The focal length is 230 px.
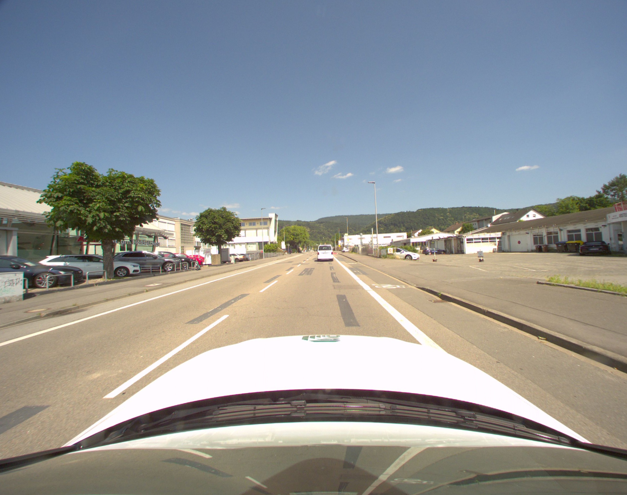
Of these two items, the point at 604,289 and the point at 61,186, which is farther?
the point at 61,186

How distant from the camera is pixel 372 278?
11.8 meters

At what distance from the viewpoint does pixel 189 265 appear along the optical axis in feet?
72.6

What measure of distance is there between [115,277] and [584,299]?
64.3 ft

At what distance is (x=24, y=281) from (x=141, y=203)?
6157 mm

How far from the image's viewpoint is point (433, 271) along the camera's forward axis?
1223 centimetres

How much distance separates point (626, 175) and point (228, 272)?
124 metres

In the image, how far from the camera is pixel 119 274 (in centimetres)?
1463

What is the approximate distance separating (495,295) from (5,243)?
24.7m

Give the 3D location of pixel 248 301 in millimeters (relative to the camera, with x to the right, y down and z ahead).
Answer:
(-2045, 1626, 6951)

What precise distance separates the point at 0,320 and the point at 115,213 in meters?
7.54

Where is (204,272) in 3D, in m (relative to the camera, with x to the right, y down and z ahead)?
(-8.87, 2.07, 18.34)

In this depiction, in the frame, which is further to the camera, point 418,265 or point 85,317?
point 418,265

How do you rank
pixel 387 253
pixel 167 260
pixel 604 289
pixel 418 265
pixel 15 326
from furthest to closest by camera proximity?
pixel 387 253, pixel 167 260, pixel 418 265, pixel 15 326, pixel 604 289

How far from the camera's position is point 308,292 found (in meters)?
8.04

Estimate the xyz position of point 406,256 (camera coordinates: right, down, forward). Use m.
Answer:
(10.37, 1.15, 27.60)

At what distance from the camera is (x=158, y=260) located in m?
18.2

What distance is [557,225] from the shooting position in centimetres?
3318

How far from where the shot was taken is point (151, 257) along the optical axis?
1805 centimetres

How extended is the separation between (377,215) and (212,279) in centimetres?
2040

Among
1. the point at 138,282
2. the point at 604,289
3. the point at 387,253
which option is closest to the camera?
the point at 604,289

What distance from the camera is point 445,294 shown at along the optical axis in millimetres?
7177

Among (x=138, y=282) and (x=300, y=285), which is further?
(x=138, y=282)
